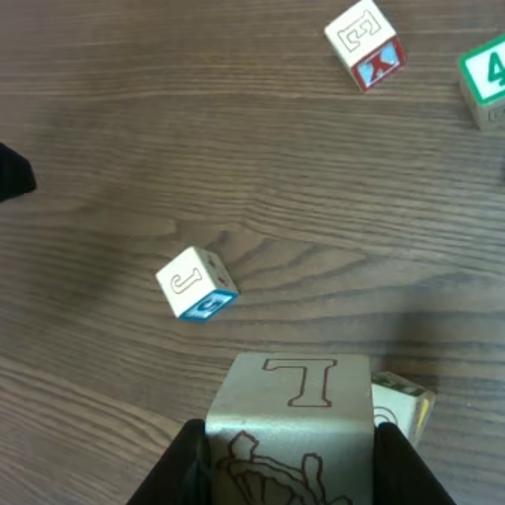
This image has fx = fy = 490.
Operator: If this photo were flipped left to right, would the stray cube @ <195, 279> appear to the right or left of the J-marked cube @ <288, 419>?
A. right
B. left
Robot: A
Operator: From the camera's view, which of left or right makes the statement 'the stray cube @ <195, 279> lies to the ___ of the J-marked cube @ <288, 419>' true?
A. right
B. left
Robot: B
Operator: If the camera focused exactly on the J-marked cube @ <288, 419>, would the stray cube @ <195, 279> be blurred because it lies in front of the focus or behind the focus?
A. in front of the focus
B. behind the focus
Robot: B
